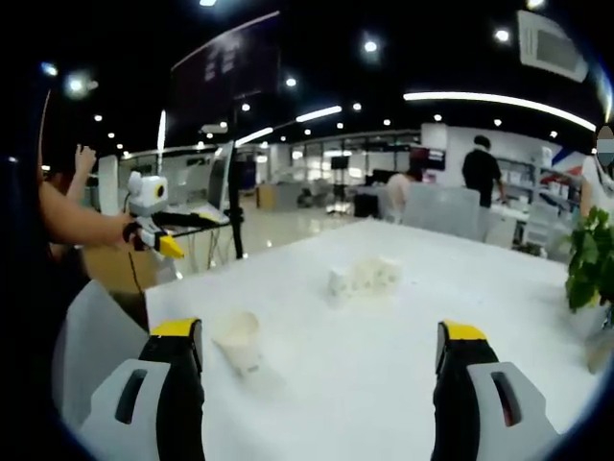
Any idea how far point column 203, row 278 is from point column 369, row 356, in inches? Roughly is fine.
approx. 20 inches

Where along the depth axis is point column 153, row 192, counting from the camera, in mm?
approx. 264 millimeters

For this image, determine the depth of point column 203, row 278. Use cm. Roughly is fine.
approx. 53 centimeters

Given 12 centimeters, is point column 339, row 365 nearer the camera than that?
nope

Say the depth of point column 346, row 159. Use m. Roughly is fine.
approx. 4.68 meters

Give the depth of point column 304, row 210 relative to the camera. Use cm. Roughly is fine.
approx. 579 centimeters

